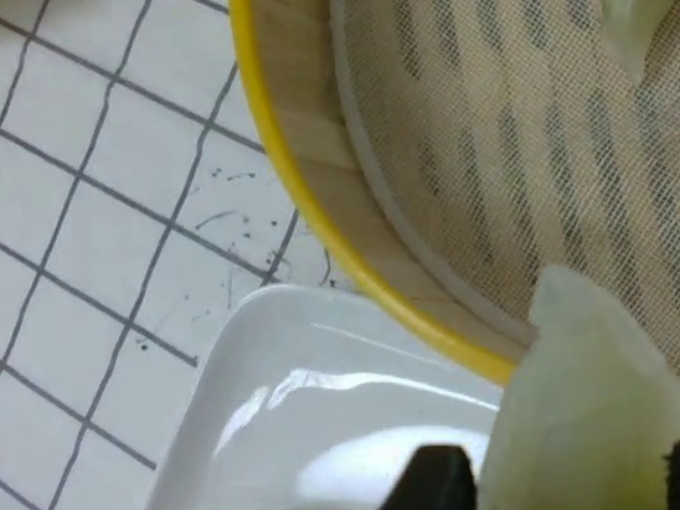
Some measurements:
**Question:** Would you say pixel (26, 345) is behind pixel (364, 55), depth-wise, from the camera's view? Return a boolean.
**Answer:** True

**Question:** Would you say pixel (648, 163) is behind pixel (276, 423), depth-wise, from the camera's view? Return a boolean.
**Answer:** False

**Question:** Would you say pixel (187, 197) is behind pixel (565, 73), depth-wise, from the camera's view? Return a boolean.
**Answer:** True

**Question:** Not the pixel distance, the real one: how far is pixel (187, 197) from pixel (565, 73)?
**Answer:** 13.6 centimeters.

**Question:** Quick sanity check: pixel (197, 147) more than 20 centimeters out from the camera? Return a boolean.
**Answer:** True

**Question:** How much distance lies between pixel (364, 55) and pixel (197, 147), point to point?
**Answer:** 7.6 centimeters.

